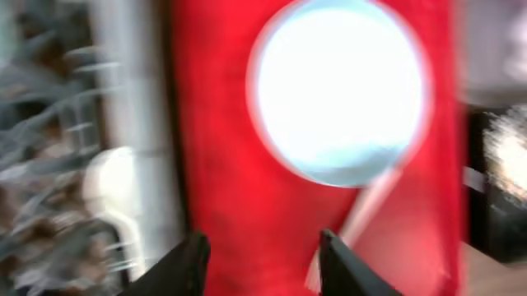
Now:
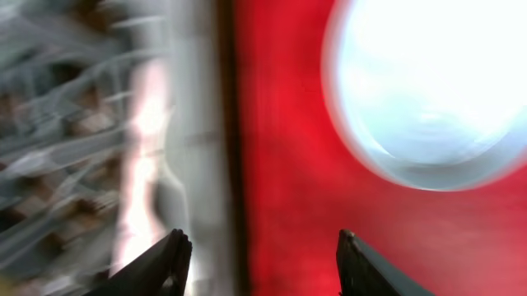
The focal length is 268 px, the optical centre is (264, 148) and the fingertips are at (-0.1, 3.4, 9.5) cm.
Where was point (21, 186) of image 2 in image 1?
out of view
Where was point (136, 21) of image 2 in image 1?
[97, 67]
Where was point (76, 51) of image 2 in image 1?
[43, 91]
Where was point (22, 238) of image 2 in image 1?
out of view
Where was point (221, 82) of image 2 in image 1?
[169, 113]
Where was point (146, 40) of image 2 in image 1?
[105, 81]
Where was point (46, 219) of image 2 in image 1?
[5, 241]
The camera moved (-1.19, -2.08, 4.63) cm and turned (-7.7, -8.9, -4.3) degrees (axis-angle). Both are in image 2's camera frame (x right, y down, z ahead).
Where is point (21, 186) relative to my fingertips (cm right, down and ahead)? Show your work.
In image 1: out of view, so can't triangulate
Depth by eye ≈ 17.6 cm
Right of the camera = (x - centre x) × depth / focal length = (21 - 264) × 17.6 / 268 = -16.0 cm
Down from the camera = (y - centre y) × depth / focal length = (186 - 148) × 17.6 / 268 = 2.5 cm
From the fingertips = (right, down, depth) - fingertips = (-16.0, 2.5, 17.6) - (-0.1, 3.4, 9.5) = (-15.9, -0.9, 8.1) cm
Between the fingers? no
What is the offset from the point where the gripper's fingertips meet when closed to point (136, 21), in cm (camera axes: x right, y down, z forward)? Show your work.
In image 1: (97, 67)
Lens distortion: small, but there's too little parallax to triangulate reliably
Depth by eye ≈ 16.6 cm
Right of the camera ≈ -8.0 cm
Down from the camera ≈ -8.0 cm
From the fingertips = (right, down, depth) - fingertips = (-8.0, -8.0, 16.6) - (-0.1, 3.4, 9.5) = (-7.9, -11.4, 7.1) cm
Between the fingers? no
